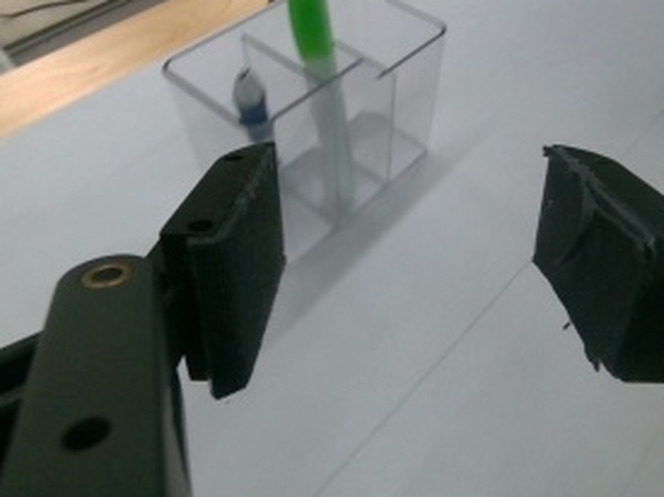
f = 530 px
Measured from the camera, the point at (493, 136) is 332 mm away.
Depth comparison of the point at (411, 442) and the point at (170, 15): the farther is the point at (170, 15).
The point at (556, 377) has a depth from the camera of 237 mm.
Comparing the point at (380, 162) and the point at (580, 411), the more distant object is the point at (380, 162).
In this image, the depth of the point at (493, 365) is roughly 242 mm.
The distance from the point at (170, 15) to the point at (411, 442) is 414 mm.
